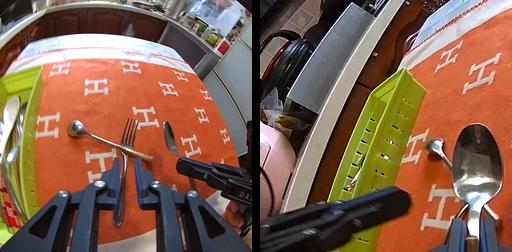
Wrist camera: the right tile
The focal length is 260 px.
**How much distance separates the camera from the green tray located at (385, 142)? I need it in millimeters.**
Somewhere near 320 millimeters.

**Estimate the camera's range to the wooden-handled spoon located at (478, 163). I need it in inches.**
Somewhere near 5.0 inches.

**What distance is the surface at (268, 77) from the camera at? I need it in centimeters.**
Its depth is about 71.8 centimeters.

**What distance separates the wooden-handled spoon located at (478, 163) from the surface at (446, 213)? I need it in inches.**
Close to 3.7 inches.

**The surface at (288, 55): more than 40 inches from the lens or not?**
No

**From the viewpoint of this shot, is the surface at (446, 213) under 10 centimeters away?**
No

